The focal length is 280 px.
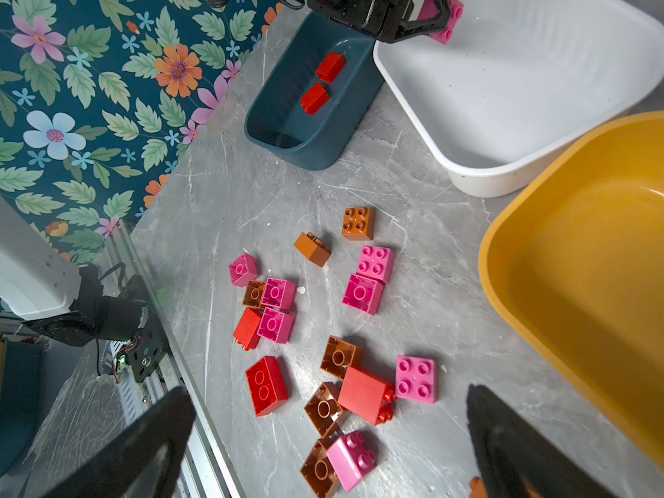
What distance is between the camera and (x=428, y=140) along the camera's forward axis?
10.10 inches

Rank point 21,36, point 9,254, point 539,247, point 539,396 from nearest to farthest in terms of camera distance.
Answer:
point 539,396, point 539,247, point 9,254, point 21,36

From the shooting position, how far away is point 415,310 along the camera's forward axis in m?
0.280

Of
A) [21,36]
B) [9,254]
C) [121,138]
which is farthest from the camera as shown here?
[121,138]

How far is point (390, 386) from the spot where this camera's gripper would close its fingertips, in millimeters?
173

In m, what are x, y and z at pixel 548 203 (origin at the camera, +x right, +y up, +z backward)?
(0.168, 0.033, -0.225)

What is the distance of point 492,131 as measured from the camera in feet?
0.981

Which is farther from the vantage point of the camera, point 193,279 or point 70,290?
point 193,279

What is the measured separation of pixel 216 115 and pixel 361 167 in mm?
426

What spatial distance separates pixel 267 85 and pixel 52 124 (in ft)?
1.502

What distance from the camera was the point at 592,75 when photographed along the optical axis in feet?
0.850

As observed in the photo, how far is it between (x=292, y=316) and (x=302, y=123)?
29.2 centimetres

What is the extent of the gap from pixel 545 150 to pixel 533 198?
3.4cm

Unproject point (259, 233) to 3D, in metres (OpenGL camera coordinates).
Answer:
(-0.111, 0.023, -0.422)

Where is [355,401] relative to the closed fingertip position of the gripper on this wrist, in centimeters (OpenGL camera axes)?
(2.0, -7.6, -15.3)

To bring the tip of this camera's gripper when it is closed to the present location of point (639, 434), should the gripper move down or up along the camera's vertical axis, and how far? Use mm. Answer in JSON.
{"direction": "down", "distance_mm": 39}

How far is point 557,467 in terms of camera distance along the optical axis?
0.066 meters

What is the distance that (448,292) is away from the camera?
272 mm

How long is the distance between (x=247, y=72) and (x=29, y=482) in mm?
856

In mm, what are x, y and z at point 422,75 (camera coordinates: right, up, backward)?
(117, 211, -366)

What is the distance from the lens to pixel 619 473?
0.624 ft

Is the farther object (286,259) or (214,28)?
(214,28)

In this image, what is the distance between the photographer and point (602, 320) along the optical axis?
0.214 metres

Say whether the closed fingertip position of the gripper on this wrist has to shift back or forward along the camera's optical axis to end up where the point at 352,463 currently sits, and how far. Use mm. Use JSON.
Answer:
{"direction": "forward", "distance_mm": 139}

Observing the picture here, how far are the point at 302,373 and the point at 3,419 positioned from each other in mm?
638

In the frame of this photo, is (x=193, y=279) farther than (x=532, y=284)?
Yes

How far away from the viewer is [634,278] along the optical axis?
213mm
